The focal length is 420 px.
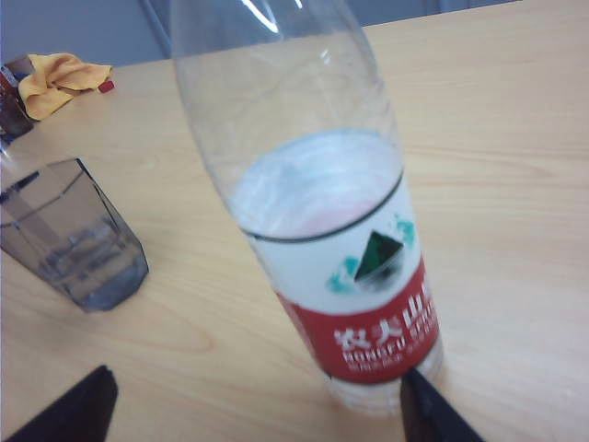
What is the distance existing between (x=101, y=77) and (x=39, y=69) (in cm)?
13.0

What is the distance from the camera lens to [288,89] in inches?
4.29

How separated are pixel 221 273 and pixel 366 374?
179mm

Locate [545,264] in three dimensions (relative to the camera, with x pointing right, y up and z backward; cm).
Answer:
(14.1, -2.6, -24.2)

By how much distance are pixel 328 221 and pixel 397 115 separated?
0.333m

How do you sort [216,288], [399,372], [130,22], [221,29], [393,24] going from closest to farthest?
[221,29] → [399,372] → [216,288] → [393,24] → [130,22]

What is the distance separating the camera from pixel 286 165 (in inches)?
4.55

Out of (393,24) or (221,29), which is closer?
(221,29)

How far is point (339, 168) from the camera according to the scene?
11.7 cm

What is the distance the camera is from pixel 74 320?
1.119 ft

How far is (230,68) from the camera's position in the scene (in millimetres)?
108

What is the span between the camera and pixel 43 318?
0.358 metres

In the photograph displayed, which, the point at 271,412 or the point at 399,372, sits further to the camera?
the point at 271,412

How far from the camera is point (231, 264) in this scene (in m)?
0.332

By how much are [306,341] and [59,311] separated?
0.276 m

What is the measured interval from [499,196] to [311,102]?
22.9 centimetres

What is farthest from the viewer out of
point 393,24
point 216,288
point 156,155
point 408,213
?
point 393,24

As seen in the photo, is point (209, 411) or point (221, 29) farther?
point (209, 411)

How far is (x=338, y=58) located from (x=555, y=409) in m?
0.179

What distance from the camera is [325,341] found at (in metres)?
0.162

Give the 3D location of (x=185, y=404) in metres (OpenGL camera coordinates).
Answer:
(-0.068, -0.109, -0.248)

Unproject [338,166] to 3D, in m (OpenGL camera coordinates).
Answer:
(0.011, 0.015, -0.117)

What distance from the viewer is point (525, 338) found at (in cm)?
21.4
